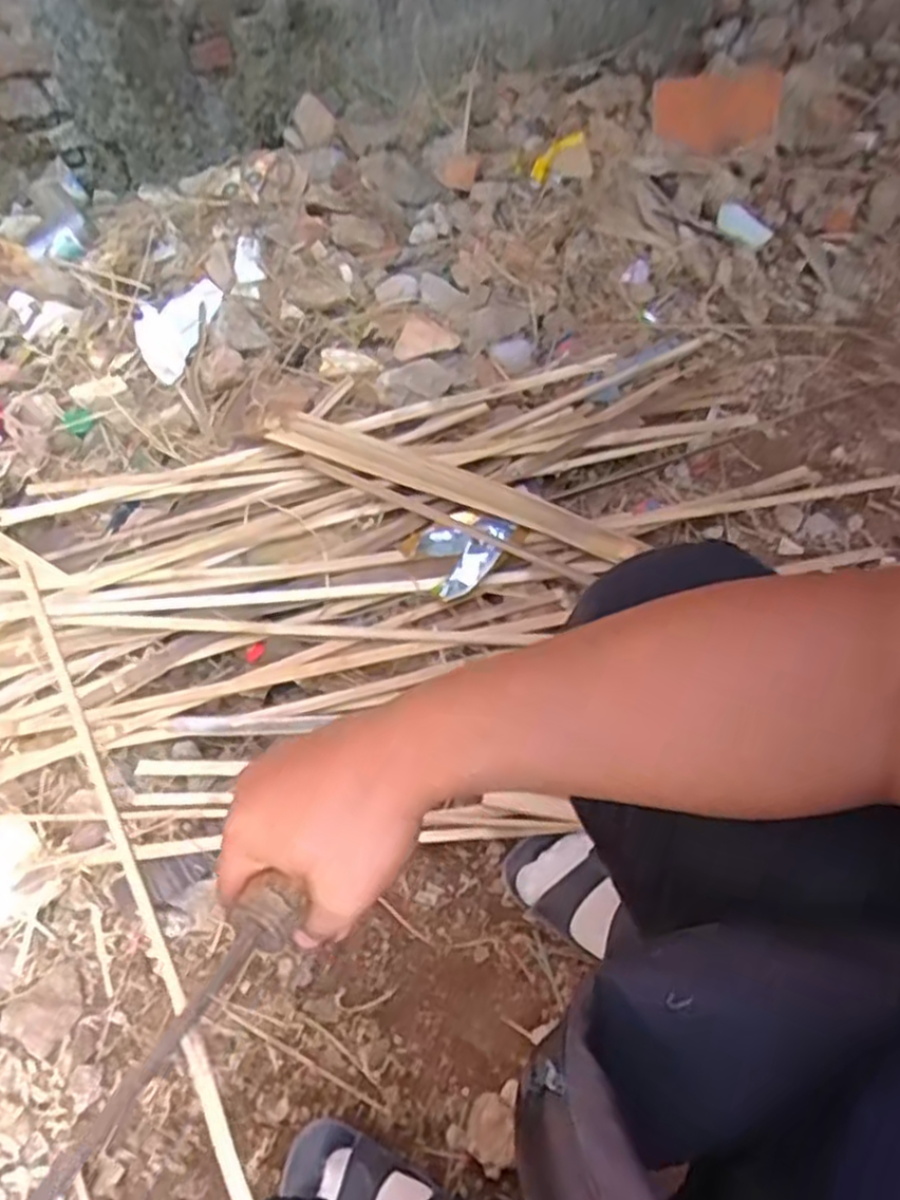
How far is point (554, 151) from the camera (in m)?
1.375
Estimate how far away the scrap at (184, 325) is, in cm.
114.6
